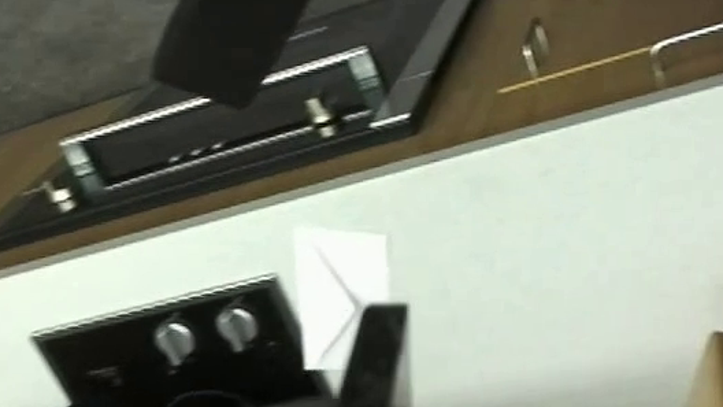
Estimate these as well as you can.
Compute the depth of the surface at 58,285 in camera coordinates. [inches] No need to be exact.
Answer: ~45 inches
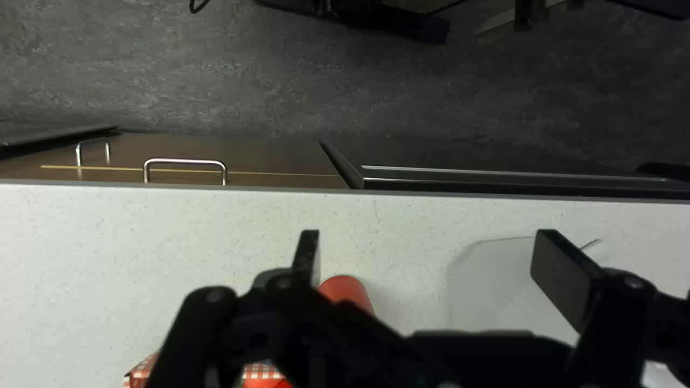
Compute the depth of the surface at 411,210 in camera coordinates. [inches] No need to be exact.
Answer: ~19 inches
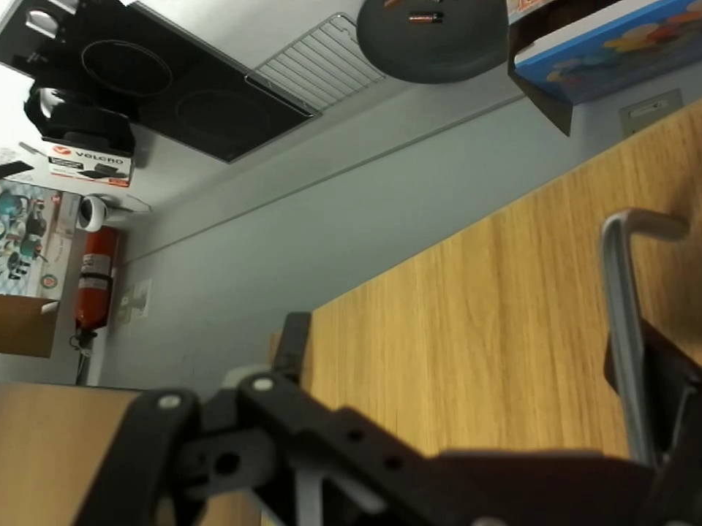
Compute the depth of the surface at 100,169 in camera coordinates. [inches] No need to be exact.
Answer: ~47 inches
